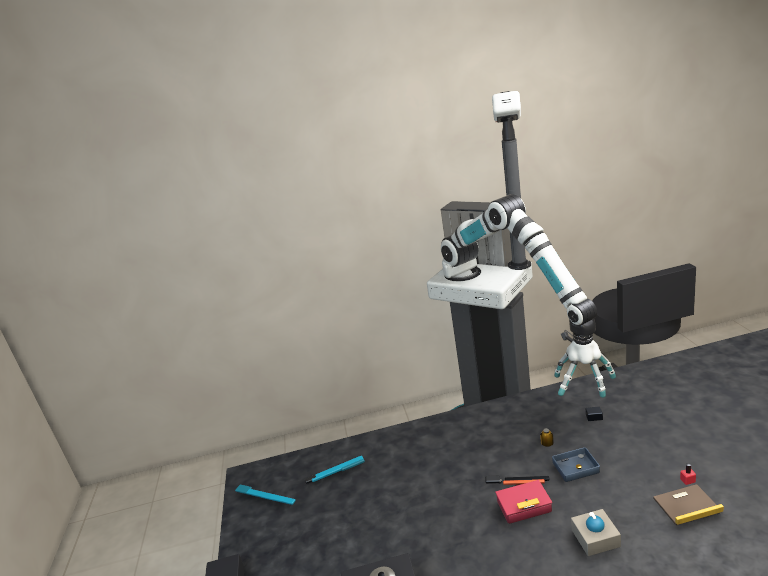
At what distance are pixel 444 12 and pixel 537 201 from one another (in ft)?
3.433

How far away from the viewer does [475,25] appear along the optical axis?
2717mm

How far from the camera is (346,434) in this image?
129.81 inches

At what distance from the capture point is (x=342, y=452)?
2026 mm

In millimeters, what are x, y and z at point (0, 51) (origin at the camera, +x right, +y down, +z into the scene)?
(-1570, -968, 2429)

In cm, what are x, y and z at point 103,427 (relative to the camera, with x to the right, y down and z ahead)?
(-149.9, 74.5, 317.1)

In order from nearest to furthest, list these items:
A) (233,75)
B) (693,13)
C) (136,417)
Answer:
(233,75), (693,13), (136,417)

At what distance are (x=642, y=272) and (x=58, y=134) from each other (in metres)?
3.065

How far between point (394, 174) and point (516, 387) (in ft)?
3.846

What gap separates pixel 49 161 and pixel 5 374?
3.370 ft

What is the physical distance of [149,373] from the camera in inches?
121.93

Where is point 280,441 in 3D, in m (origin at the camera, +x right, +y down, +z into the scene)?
(-0.583, 0.865, 3.344)

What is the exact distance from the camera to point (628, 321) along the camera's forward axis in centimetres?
274.8

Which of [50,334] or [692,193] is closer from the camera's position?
[50,334]

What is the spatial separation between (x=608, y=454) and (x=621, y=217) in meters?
1.795

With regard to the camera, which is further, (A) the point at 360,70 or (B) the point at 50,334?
(B) the point at 50,334

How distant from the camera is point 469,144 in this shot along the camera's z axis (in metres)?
2.927

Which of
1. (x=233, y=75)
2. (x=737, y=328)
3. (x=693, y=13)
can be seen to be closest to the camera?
(x=233, y=75)

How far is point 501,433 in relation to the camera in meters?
1.971

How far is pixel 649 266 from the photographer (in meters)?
3.389

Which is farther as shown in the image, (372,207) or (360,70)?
(372,207)

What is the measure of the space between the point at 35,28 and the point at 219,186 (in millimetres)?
946

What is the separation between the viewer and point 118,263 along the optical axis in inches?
112.11
